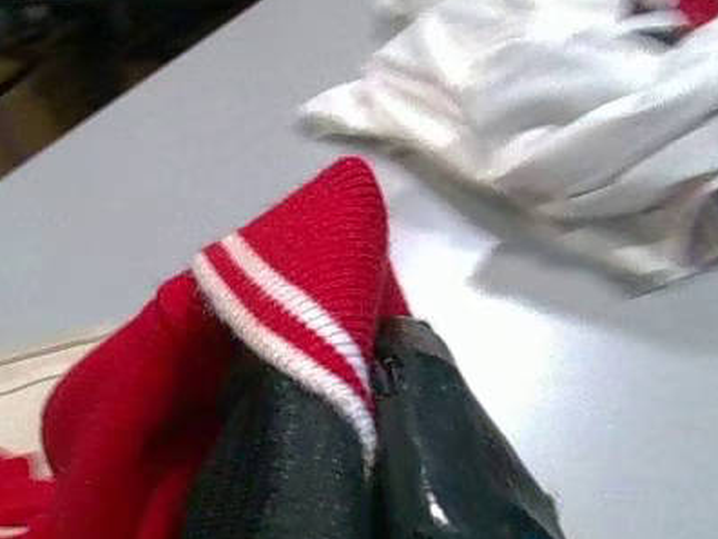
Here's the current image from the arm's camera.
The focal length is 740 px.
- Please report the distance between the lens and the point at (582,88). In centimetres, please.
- 42.0 centimetres
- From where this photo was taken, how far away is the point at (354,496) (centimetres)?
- 6.0 centimetres
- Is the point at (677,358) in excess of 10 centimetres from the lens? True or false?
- True
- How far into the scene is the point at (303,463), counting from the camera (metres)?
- 0.060 metres
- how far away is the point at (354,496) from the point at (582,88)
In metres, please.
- 0.398 metres
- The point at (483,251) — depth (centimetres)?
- 45.0 centimetres
